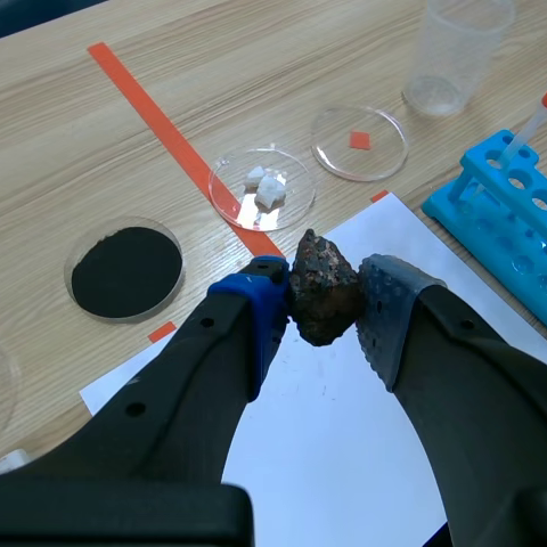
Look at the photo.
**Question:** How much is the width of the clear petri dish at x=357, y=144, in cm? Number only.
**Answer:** 9.0

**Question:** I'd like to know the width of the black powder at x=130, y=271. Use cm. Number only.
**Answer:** 8.3

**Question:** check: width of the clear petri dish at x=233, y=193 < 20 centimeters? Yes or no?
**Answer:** Yes.

